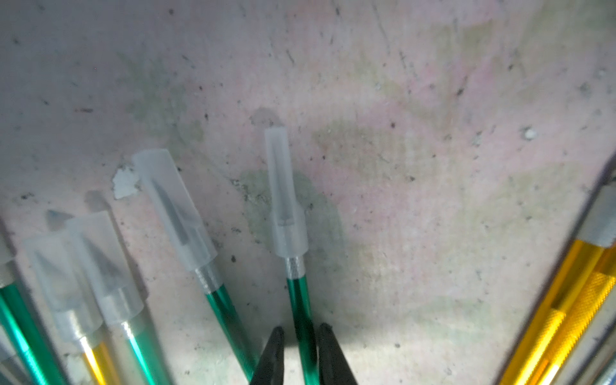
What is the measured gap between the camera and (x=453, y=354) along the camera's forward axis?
0.309 feet

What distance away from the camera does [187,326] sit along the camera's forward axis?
0.297 feet

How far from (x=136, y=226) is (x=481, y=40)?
0.129 meters

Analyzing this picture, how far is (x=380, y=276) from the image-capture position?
0.085m

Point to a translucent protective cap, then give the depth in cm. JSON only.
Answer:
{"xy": [283, 199], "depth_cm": 7.7}

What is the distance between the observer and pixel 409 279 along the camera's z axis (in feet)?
0.281

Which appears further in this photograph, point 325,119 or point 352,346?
point 352,346

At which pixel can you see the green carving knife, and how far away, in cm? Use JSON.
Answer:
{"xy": [296, 294], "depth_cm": 8.4}

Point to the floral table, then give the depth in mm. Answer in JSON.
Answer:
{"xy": [433, 100], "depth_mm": 70}

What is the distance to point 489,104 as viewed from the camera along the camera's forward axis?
70mm

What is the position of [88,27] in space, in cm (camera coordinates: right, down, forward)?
(-6.5, -5.0, 6.6)

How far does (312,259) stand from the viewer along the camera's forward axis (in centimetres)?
8.3

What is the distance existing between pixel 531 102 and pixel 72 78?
0.486 feet

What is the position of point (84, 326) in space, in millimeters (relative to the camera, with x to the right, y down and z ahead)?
(-87, 46, 87)

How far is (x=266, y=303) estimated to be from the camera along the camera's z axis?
0.288ft

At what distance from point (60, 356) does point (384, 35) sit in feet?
0.579

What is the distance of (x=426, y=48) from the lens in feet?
0.219

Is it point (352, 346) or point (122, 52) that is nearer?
point (122, 52)

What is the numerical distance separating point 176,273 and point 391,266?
3.31 inches
